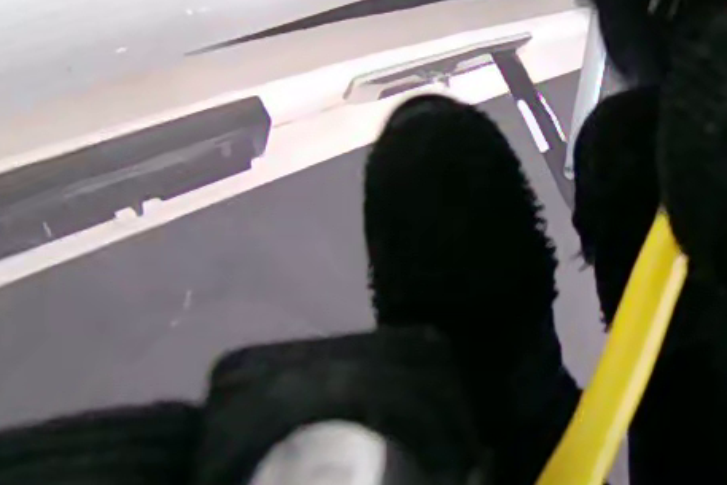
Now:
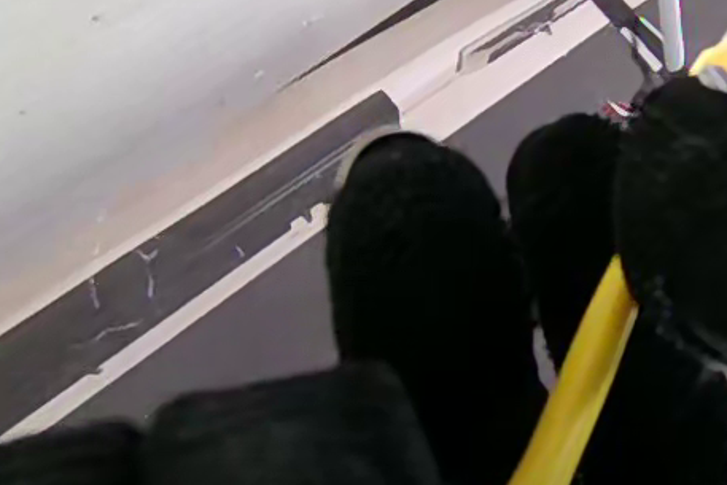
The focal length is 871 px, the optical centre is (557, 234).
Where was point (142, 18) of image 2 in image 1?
out of view
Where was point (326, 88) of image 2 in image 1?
[192, 80]
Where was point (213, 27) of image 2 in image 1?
out of view
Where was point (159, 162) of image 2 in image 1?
out of view
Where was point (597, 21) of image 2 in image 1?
[497, 87]
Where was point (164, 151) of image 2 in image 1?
out of view
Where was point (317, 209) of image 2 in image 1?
[150, 203]
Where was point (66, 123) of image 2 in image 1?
out of view
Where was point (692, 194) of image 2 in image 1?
on the gripper
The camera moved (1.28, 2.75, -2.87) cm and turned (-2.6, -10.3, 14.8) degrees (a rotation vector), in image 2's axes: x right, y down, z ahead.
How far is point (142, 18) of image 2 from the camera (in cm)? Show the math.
Match in image 1: out of view, so can't triangulate
Depth ≈ 34.0 cm
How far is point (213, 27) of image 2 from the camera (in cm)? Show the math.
Match in image 1: out of view, so can't triangulate
Depth ≈ 40.4 cm
